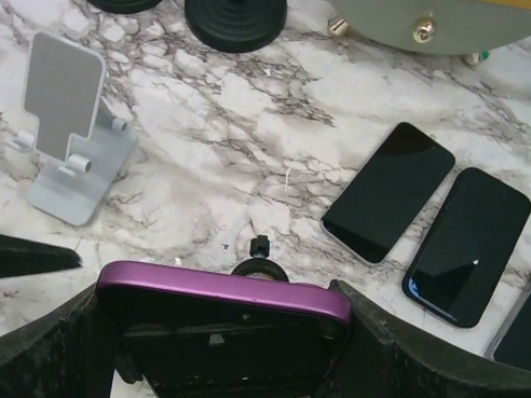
range to the glossy dark phone at x=461, y=259 - 0.394 m.
the glossy dark phone at x=461, y=259 breadth - 0.076 m.
line length the glossy dark phone at x=461, y=259 to the purple-edged phone at x=188, y=321 - 0.357 m.
camera-to-purple-edged phone at x=188, y=321 distance - 0.113 m.
